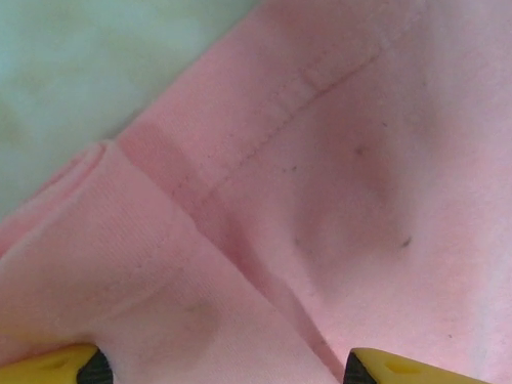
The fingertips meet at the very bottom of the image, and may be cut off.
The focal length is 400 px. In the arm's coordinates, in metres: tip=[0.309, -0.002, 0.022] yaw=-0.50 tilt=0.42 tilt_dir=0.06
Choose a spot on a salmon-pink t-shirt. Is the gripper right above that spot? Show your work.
Salmon-pink t-shirt: pixel (365, 174)
Spot straight below the gripper: (220, 352)
Error right in the picture ≈ 0.042 m
Error up in the picture ≈ 0.041 m
Picture right, in the arm's axes = (cos(yaw), sin(yaw)) = (cos(-0.50), sin(-0.50)) = (0.878, -0.479)
Picture up, in the arm's axes = (-sin(yaw), cos(yaw)) = (0.479, 0.878)
Move = error right × picture right + error up × picture up = 0.042 × (0.878, -0.479) + 0.041 × (0.479, 0.878) = (0.057, 0.016) m
New position = tip + move = (0.309, -0.002) + (0.057, 0.016) = (0.366, 0.014) m
Length of the move = √(0.057² + 0.016²) = 0.059 m
Lined up (within 0.02 m)? 0.059 ≥ 0.02, so no
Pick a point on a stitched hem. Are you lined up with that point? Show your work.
Stitched hem: pixel (313, 72)
Spot straight below the gripper: (220, 352)
Error right in the picture ≈ 0.026 m
Error up in the picture ≈ 0.068 m
Picture right, in the arm's axes = (cos(yaw), sin(yaw)) = (cos(-0.50), sin(-0.50)) = (0.878, -0.479)
Picture up, in the arm's axes = (-sin(yaw), cos(yaw)) = (0.479, 0.878)
Move = error right × picture right + error up × picture up = 0.026 × (0.878, -0.479) + 0.068 × (0.479, 0.878) = (0.055, 0.047) m
New position = tip + move = (0.309, -0.002) + (0.055, 0.047) = (0.364, 0.045) m
Length of the move = √(0.055² + 0.047²) = 0.072 m
Lined up (within 0.02 m)? 0.072 ≥ 0.02, so no
